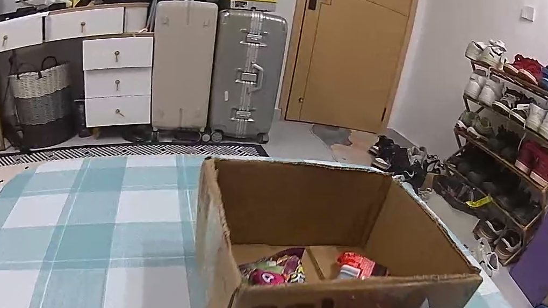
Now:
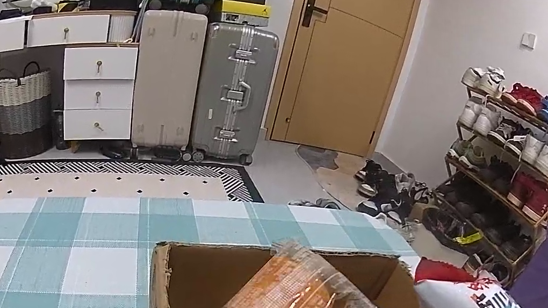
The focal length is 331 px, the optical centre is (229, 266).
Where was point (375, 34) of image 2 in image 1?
[380, 14]
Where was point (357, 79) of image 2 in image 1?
[366, 58]
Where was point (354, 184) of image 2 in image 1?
[368, 158]
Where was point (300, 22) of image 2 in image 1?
[306, 6]
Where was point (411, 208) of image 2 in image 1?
[424, 178]
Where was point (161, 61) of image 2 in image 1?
[176, 48]
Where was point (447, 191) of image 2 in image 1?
[458, 162]
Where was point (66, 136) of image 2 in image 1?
[89, 123]
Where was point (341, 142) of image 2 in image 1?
[354, 119]
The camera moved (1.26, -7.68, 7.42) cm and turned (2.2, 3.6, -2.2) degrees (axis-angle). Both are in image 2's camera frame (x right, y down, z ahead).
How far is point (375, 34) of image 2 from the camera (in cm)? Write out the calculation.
In image 1: (380, 14)
Lens distortion: too large to triangulate
Estimated depth: about 197.9 cm
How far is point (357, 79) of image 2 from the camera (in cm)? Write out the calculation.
In image 1: (366, 58)
Lens distortion: too large to triangulate
Estimated depth: about 224.8 cm
